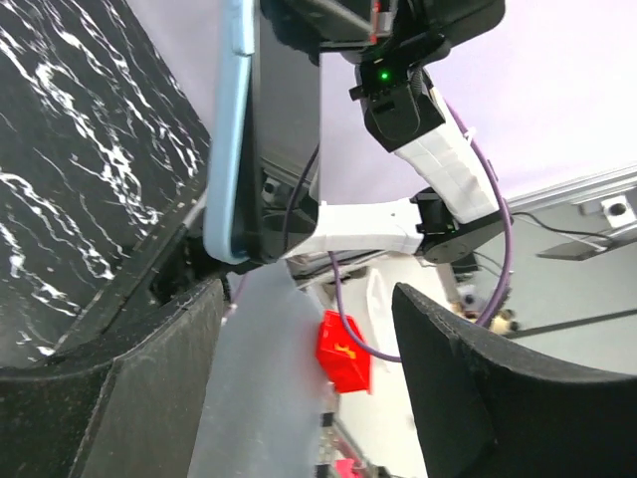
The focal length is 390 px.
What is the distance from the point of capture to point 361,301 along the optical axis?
1.189m

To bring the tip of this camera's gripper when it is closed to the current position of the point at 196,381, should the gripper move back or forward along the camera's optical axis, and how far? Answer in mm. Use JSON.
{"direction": "back", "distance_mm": 34}

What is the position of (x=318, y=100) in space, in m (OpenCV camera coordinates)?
(0.003, -0.071, 0.196)

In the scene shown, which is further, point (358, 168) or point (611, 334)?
point (611, 334)

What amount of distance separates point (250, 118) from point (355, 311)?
3.520ft

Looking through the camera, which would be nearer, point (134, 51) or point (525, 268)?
point (134, 51)

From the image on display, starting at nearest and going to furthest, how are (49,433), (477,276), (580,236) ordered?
(49,433) < (580,236) < (477,276)

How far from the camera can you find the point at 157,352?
0.281 ft

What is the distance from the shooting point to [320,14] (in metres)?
0.162

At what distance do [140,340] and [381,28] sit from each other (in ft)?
0.602

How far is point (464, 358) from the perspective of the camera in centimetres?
8.0

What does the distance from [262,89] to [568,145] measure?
740mm

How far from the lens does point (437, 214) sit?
1.667ft

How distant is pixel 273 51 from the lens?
0.483 ft

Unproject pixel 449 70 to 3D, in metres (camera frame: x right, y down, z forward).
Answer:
(0.225, -0.279, 0.629)

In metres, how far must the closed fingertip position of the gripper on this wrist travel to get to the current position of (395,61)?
0.225

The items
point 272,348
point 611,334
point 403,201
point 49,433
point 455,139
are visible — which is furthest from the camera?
point 611,334

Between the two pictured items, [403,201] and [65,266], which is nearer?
[65,266]

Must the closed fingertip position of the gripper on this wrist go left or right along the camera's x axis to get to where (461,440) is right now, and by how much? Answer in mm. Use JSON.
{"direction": "right", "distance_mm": 33}

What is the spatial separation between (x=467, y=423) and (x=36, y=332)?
387 millimetres

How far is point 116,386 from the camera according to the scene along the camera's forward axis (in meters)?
0.068

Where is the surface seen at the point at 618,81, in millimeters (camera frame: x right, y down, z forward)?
(489, -256, 613)

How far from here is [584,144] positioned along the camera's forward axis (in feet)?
2.256

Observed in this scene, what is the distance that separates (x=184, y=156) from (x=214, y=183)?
0.528m

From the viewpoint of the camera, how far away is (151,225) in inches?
20.43

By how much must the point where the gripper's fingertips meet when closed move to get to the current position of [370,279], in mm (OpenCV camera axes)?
(202, 106, 1163)

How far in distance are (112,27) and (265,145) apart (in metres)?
0.564
